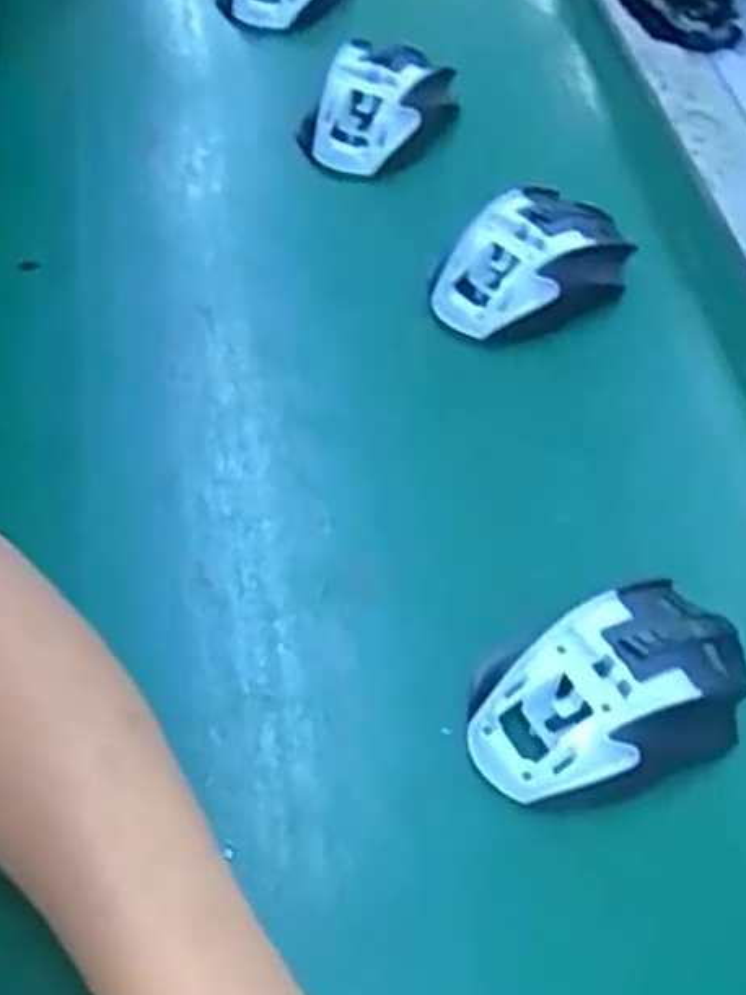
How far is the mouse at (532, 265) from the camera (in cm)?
56.1
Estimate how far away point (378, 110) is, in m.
0.61
